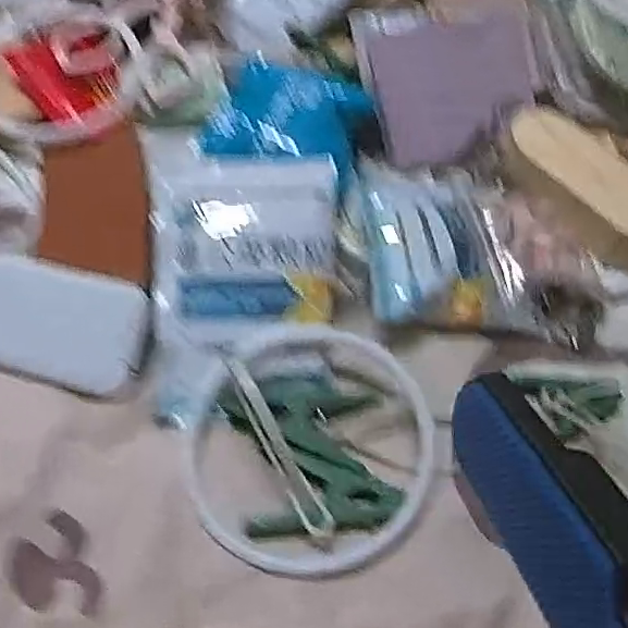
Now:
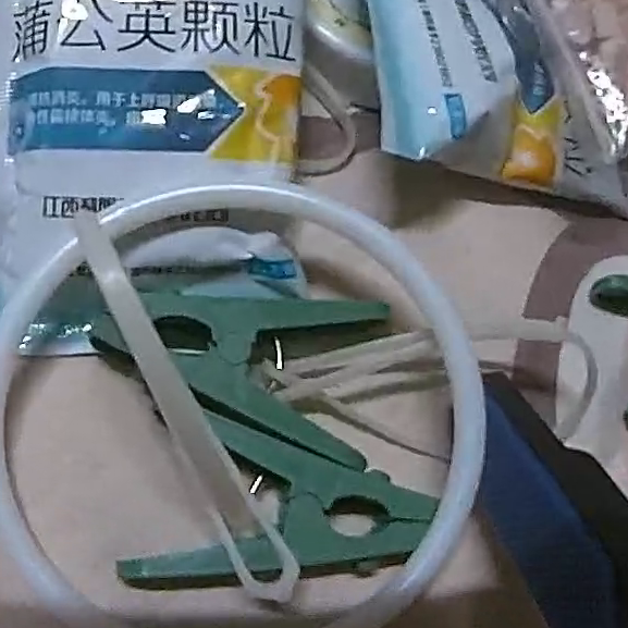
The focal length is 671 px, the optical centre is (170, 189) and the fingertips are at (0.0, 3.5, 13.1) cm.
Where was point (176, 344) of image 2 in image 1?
[275, 415]
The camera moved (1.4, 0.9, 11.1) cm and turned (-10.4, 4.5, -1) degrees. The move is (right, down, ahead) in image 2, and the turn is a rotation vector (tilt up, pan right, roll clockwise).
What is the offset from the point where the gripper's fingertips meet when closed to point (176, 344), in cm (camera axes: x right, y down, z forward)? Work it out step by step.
Match in image 1: (275, 415)
Lens distortion: too large to triangulate
Depth ≈ 10.7 cm
Right of the camera = (x − centre x) × depth / focal length = (176 − 170) × 10.7 / 671 = 0.1 cm
Down from the camera = (y − centre y) × depth / focal length = (344 − 189) × 10.7 / 671 = 2.5 cm
Offset = (right, down, depth) − fingertips = (0.1, 2.5, 10.7) − (0.0, 3.5, 13.1) = (0.1, -1.0, -2.4) cm
Between the fingers? maybe
